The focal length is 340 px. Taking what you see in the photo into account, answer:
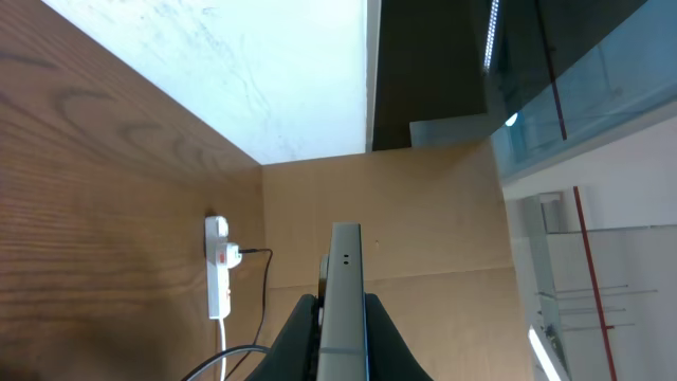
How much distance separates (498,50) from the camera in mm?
641

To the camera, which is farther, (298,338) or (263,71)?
(263,71)

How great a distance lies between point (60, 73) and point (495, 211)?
1055 mm

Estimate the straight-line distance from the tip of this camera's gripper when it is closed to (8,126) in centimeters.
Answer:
39.8

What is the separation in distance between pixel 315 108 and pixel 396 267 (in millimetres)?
571

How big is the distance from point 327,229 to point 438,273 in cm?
37.2

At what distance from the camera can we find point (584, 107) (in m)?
2.335

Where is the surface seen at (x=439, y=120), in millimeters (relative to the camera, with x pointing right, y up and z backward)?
(316, 227, -1103)

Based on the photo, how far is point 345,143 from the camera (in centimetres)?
102.0

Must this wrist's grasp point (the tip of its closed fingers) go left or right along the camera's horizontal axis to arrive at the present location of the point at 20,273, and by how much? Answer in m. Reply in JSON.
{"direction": "left", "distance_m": 0.300}

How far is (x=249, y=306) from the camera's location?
3.034ft

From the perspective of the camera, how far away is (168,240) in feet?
1.874

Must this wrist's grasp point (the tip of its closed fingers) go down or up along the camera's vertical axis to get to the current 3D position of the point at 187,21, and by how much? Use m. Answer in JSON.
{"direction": "up", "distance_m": 0.247}

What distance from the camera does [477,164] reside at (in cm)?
108.1

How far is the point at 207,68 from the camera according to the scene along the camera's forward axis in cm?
54.1

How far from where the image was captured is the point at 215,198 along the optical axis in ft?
2.558

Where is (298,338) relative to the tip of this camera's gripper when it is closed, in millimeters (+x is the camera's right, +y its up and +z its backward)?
(-7, 4, 27)

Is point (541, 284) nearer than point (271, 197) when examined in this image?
No

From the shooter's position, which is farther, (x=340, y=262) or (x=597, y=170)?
(x=597, y=170)

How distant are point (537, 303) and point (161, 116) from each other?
136.33 inches

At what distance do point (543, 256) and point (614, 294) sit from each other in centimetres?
54.5

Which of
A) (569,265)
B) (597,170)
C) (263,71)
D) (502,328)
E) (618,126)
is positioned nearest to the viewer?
(263,71)

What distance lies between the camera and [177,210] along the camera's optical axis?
0.608 meters

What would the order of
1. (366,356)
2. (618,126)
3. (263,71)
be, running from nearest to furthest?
(366,356) < (263,71) < (618,126)

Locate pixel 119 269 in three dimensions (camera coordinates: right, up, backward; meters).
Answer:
(-0.292, -0.103, -0.448)

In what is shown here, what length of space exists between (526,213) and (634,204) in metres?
0.872

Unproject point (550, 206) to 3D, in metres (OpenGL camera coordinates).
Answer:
(1.843, -0.142, -3.004)
